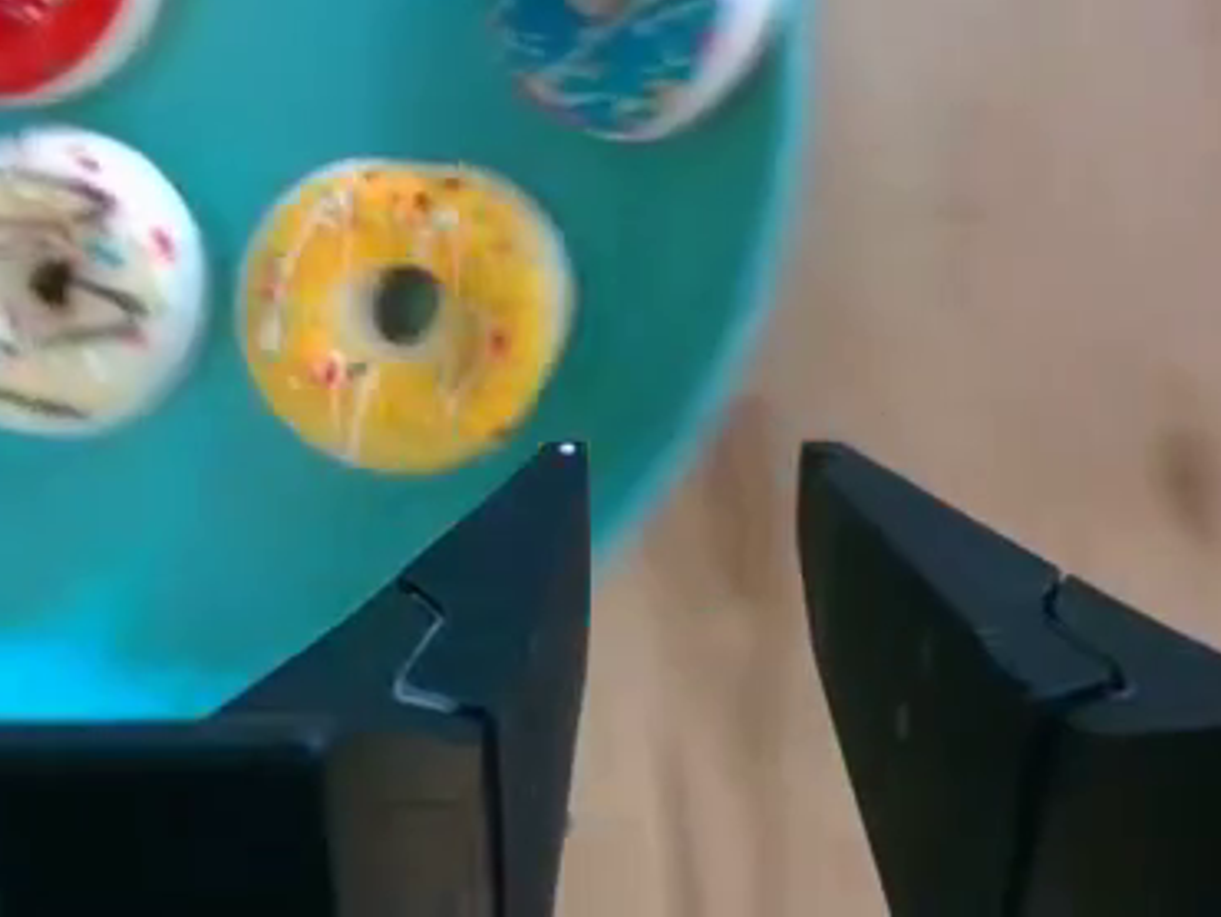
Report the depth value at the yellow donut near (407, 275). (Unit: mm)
157 mm
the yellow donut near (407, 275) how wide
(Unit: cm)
5 cm
